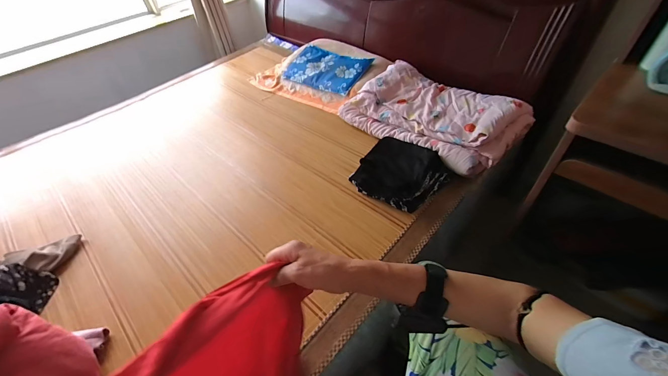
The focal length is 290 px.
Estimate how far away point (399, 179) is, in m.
0.816
